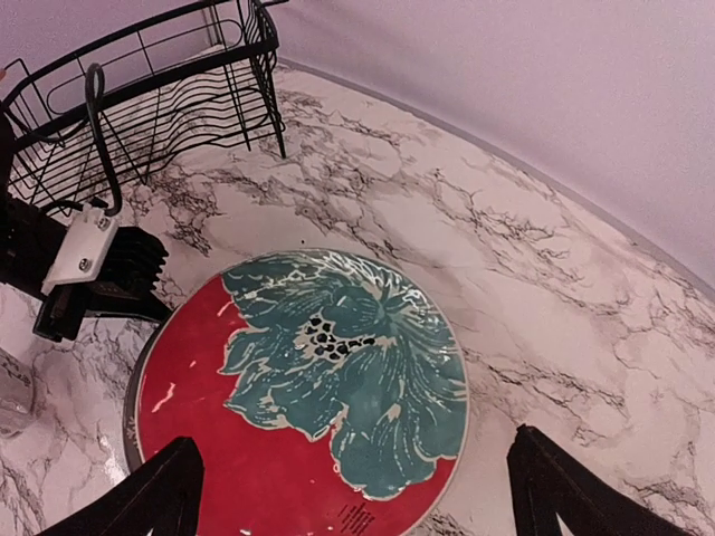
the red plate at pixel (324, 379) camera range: 24.1 cm
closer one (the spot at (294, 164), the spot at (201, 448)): the spot at (201, 448)
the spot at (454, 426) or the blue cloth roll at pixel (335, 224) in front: not in view
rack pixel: (145, 102)
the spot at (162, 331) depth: 24.5 cm
